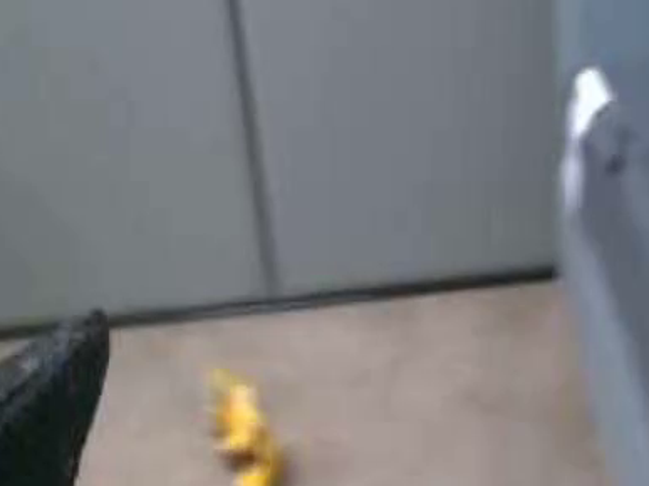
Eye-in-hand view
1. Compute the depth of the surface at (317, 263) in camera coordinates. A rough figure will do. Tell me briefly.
The camera is 122 centimetres from the surface at (317, 263).
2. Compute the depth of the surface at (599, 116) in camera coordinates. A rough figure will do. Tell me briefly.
64 centimetres from the camera.
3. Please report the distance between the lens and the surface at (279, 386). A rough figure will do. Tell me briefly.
The surface at (279, 386) sits about 106 centimetres away.
